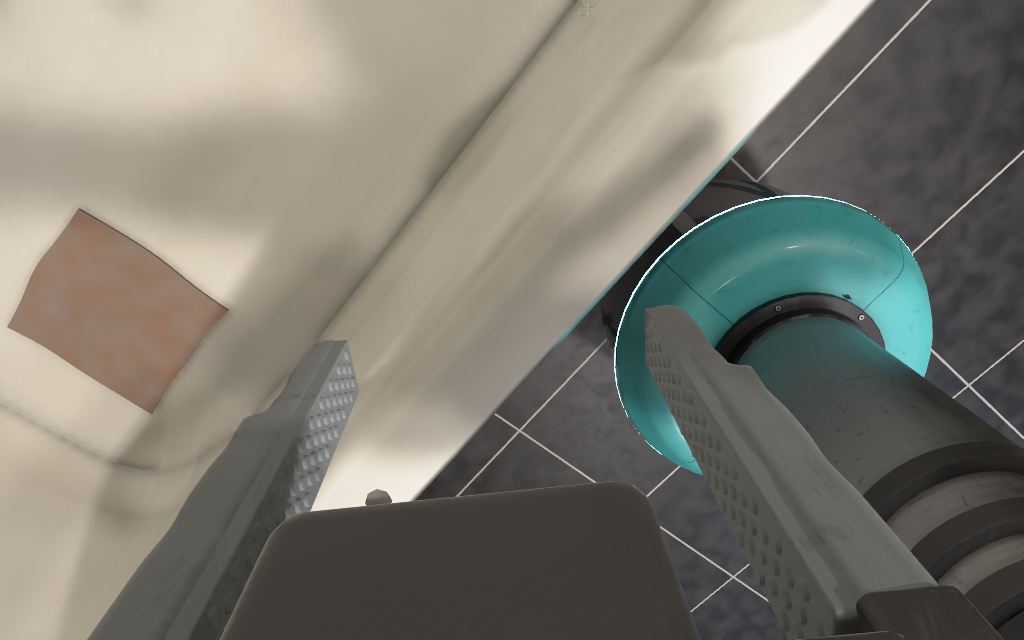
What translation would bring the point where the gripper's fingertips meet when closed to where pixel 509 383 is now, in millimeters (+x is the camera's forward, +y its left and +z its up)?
(289, -2, -39)

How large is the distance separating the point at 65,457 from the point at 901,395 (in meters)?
1.058

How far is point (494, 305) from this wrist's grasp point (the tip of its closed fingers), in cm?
26.5

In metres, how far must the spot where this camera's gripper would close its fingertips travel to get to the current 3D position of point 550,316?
0.271

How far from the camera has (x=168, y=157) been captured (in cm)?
76.5

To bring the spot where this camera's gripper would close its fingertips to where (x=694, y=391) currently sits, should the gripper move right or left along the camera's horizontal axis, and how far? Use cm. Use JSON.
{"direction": "right", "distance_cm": 4.1}

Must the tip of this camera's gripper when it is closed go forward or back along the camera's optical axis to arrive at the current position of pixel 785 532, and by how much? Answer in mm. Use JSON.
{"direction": "back", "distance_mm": 83}

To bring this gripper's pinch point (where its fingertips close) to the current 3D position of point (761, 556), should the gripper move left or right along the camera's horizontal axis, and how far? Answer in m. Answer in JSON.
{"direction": "right", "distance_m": 0.042}

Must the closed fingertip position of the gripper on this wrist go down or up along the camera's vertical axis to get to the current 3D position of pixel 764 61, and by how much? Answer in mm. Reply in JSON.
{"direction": "up", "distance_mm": 169}

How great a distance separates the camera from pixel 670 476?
119.6 cm

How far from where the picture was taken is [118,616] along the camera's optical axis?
8.2cm

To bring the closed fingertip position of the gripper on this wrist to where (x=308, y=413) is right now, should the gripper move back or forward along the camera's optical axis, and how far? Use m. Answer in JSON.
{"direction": "back", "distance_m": 0.038}

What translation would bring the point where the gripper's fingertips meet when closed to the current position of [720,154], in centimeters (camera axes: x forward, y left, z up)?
(22.7, -14.0, 11.7)

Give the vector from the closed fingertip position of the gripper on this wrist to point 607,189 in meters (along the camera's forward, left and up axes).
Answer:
(0.234, -0.067, 0.095)

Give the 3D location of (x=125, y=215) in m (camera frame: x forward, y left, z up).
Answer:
(0.792, 0.506, 0.137)

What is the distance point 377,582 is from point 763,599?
153.1cm

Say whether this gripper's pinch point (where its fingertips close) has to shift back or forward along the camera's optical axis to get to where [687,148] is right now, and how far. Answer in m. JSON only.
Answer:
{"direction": "forward", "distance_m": 0.225}

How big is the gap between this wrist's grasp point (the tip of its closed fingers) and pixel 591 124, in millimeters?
299

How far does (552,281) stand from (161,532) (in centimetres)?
74.6

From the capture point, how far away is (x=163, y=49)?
71.7 cm
